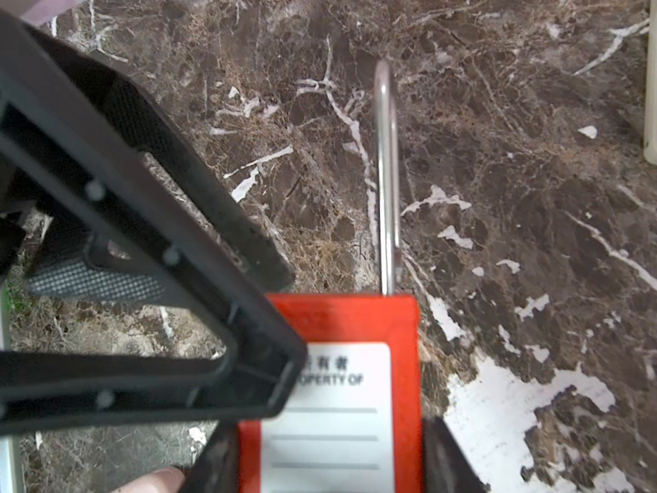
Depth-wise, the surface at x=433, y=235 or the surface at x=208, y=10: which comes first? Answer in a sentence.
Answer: From the camera's viewpoint, the closer of the surface at x=433, y=235 and the surface at x=208, y=10 is the surface at x=433, y=235.
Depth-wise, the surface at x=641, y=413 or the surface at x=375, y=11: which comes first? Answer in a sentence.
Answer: From the camera's viewpoint, the closer of the surface at x=641, y=413 and the surface at x=375, y=11 is the surface at x=641, y=413.
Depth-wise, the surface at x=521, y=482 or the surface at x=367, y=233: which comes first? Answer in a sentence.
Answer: From the camera's viewpoint, the closer of the surface at x=521, y=482 and the surface at x=367, y=233 is the surface at x=521, y=482.
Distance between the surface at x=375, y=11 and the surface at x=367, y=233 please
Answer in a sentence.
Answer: The surface at x=367, y=233 lies at a distance from the surface at x=375, y=11 of about 0.183 meters.
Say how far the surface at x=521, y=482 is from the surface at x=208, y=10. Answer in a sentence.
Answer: The segment joining the surface at x=521, y=482 and the surface at x=208, y=10 has a length of 0.405 meters.
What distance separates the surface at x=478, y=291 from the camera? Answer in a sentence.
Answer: The z-distance from the camera to the surface at x=478, y=291 is 0.263 meters.
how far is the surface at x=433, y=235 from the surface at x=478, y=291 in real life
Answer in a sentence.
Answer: Measured in 3D, the distance from the surface at x=478, y=291 to the surface at x=433, y=235 is 0.041 meters.
